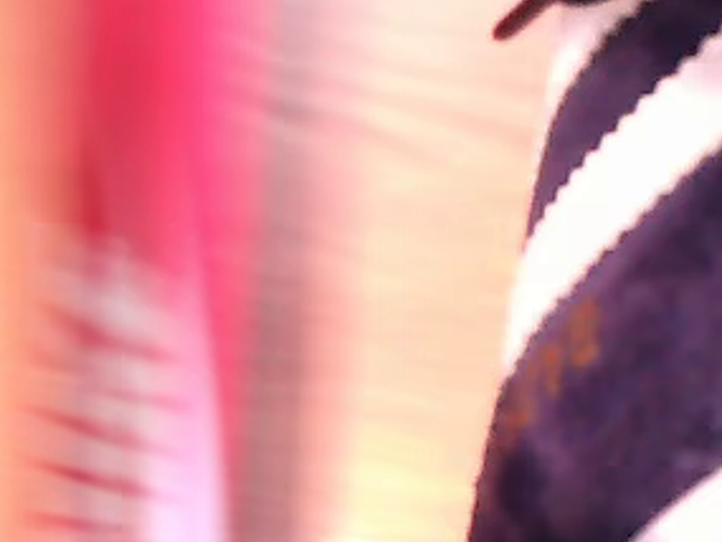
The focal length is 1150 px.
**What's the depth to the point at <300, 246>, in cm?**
26.9 centimeters

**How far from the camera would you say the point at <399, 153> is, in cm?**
26.3 centimeters

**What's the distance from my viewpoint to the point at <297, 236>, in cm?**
27.0 centimeters

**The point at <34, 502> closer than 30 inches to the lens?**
yes

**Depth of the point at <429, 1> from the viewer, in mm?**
261 millimeters

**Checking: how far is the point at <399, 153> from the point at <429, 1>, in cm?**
3.4 centimeters

